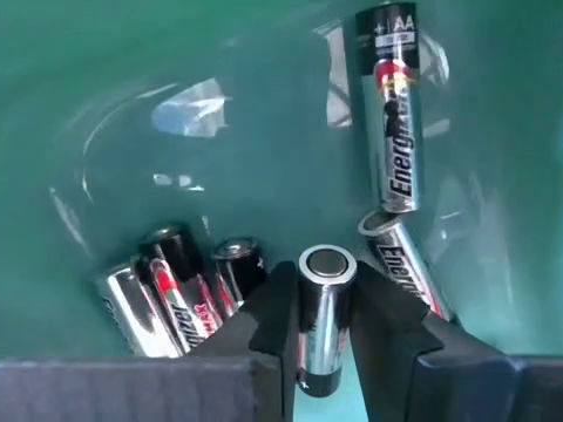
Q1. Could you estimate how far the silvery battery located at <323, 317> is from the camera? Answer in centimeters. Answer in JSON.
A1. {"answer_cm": 8.9}

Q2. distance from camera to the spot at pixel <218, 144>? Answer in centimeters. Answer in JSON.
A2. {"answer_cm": 10.1}

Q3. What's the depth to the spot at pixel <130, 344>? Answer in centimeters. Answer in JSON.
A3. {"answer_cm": 10.7}

